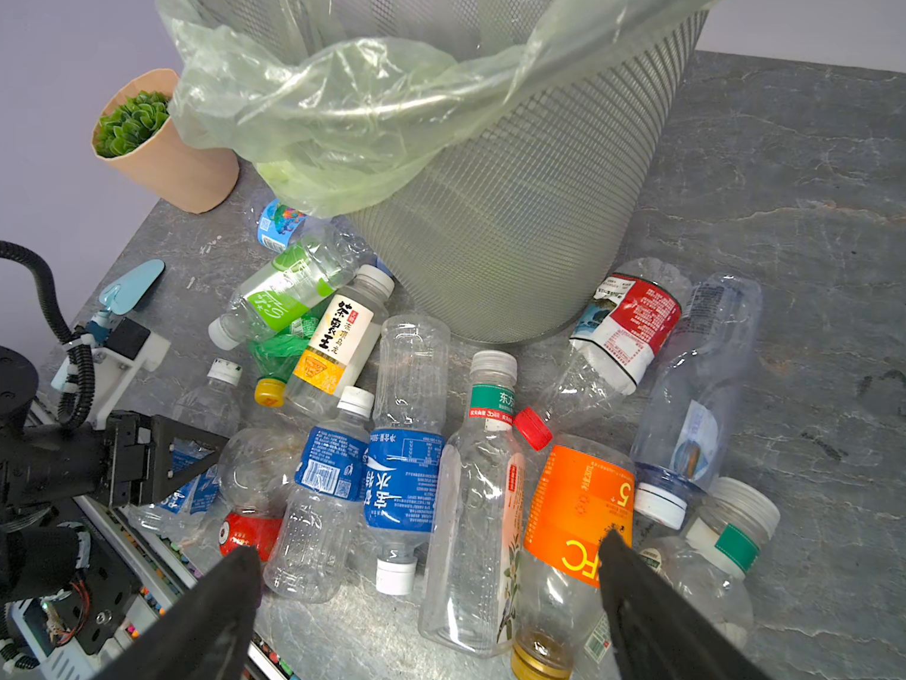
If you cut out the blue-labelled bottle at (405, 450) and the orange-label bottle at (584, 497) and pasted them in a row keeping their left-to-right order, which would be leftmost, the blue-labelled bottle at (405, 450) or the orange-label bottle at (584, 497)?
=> the blue-labelled bottle
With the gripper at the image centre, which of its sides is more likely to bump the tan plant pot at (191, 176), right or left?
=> left
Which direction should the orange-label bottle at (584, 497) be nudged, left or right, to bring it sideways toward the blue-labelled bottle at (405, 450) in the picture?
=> left
